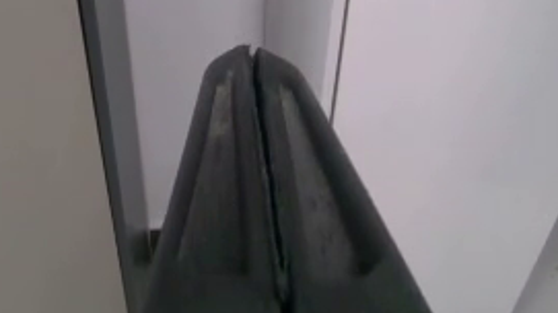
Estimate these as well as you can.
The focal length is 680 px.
1. Compared with point [470, 198], is point [31, 132] closer to the camera?
yes
2. Camera distance of point [25, 279]? [cm]
Approximately 63.8 cm.
3. Does point [3, 64] lie beyond 70 cm of the camera?
no
